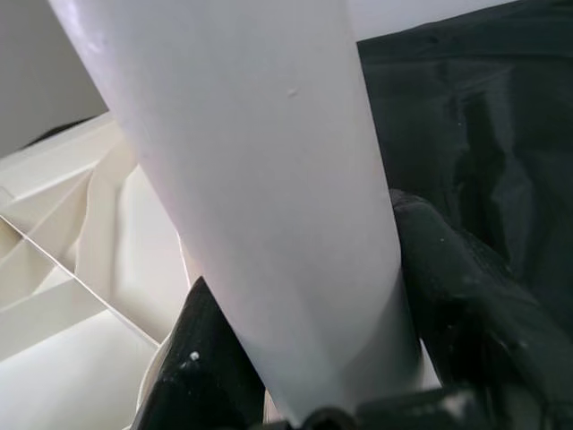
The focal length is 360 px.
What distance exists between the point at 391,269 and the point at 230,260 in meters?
0.027

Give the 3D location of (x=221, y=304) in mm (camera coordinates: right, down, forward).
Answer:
(-11, 16, 61)

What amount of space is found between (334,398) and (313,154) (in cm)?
4.3

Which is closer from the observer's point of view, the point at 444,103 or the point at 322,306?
the point at 322,306

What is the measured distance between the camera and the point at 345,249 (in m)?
0.056

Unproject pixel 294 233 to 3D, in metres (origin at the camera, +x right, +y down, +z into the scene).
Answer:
(0.001, 0.003, 0.053)

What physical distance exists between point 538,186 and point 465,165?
0.134 ft

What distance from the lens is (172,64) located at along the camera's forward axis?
5.5cm

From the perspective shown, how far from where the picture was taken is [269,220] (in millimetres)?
53

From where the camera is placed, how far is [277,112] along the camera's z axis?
0.053 meters

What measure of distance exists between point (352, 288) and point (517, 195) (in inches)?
7.07

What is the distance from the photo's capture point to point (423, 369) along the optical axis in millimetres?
73

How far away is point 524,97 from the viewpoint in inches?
11.29

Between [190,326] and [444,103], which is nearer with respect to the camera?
[190,326]

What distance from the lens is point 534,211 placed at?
0.601 feet

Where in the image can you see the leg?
(269,179)

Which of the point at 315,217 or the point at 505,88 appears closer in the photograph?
the point at 315,217

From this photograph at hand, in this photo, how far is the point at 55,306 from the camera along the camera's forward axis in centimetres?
23.7
